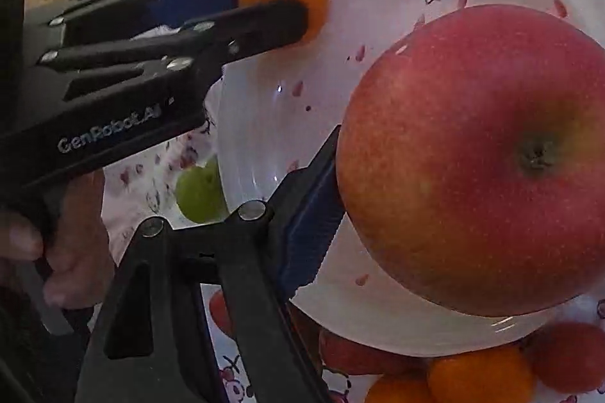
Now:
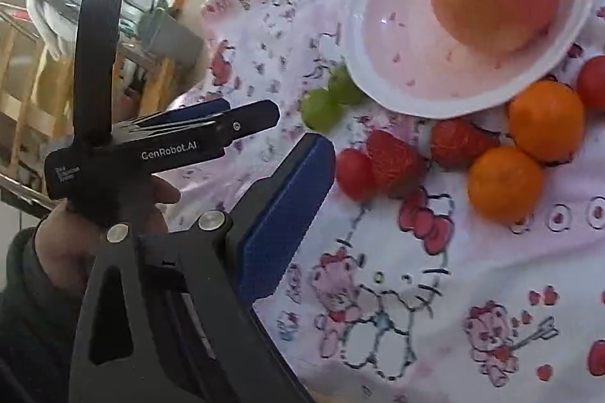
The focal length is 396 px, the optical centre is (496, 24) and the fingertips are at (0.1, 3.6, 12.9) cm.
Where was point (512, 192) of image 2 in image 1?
out of view
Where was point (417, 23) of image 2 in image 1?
[329, 117]
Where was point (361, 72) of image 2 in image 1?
[233, 183]
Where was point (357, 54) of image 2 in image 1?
[235, 153]
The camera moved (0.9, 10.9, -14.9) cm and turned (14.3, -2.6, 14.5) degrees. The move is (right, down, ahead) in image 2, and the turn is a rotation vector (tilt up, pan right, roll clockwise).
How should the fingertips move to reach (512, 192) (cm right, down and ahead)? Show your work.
Match in image 1: out of view, so can't triangulate
Depth ≈ 19.5 cm
Right of the camera ≈ 0.8 cm
Down from the camera ≈ 8.9 cm
Offset = (right, down, depth) − fingertips = (0.8, 8.9, 19.5) − (0.1, 3.6, 12.9) = (0.7, 5.3, 6.6) cm
Would the fingertips close on that exact spot? no
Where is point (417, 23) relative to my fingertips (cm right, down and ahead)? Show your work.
Match in image 1: (329, 117)
Lens distortion: significant, but it mostly cancels in the depth
Corrected for the turn = (329, 117) rotated by (-14.3, 2.6, -14.5) degrees = (377, 269)
Disparity in y = 269 − 23 = 246 px
Pixels from centre = 269 − 24 = 245 px
Depth = (focal length × move down − pixels from centre × move ahead) ÷ disparity = (396 × 10.9 − 245 × (-14.9)) ÷ 246 = (4316.4 − (-3650.5)) ÷ 246 = 7966.9 ÷ 246 = 32.4 cm
Right of the camera = (x − centre x) × depth ÷ focal length = (417 − 496) × 32.4 ÷ 396 = -6.5 cm
Down from the camera = (y − centre y) × depth ÷ focal length = (23 − 24) × 32.4 ÷ 396 = -0.1 cm
Offset = (right, down, depth) − fingertips = (-6.5, -0.1, 32.4) − (0.1, 3.6, 12.9) = (-6.6, -3.7, 19.5) cm
Would the fingertips close on that exact spot? no
